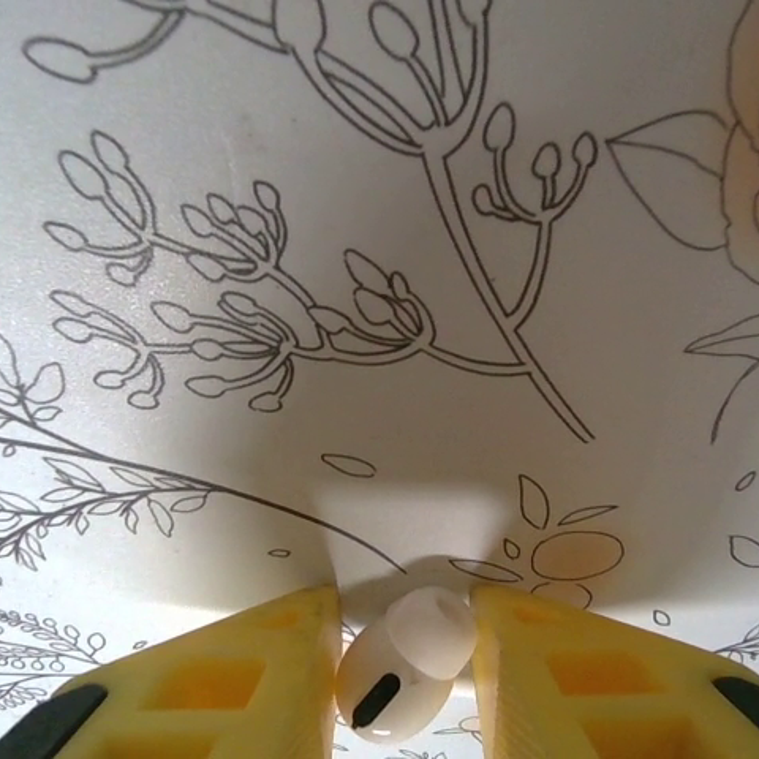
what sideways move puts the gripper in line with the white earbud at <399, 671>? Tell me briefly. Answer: About 0.1 cm to the left.
